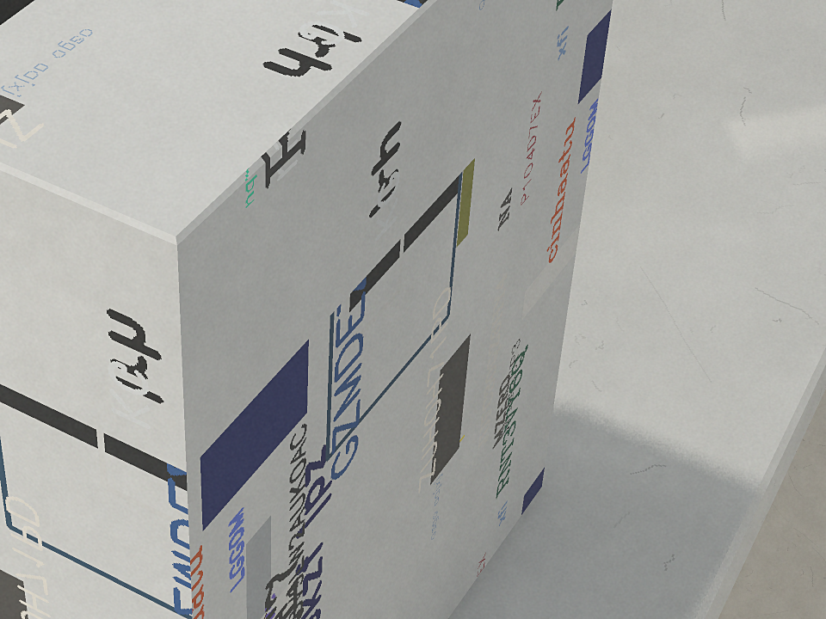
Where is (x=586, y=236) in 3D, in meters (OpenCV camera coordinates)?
(0.055, -0.023, 0.602)

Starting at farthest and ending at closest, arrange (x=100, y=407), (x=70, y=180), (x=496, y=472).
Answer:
(x=496, y=472) → (x=100, y=407) → (x=70, y=180)

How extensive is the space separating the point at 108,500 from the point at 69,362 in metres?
0.030

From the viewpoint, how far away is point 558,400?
0.546 metres

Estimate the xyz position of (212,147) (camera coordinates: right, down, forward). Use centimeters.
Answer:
(-3.1, -2.5, 29.0)

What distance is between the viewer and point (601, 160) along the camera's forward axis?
632mm

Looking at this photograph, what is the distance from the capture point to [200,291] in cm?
28.6

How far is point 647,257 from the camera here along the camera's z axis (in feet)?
1.955

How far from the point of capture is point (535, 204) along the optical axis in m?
0.418

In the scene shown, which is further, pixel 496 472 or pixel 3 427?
pixel 496 472

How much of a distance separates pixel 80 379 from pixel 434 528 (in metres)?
0.154

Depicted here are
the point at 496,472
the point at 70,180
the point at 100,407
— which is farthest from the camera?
the point at 496,472

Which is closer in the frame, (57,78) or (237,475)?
(57,78)

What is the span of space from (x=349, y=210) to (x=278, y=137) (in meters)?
0.036

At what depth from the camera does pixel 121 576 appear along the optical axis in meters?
0.335

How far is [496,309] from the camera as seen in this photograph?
0.422m

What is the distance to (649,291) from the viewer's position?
58.4 centimetres

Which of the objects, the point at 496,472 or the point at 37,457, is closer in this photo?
the point at 37,457

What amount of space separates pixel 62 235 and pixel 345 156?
2.10 inches

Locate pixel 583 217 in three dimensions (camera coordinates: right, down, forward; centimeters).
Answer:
(5.5, -3.0, 60.9)

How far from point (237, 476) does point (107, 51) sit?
2.99 inches

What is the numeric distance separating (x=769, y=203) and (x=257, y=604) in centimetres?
31.4

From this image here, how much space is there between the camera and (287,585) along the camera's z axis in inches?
14.50
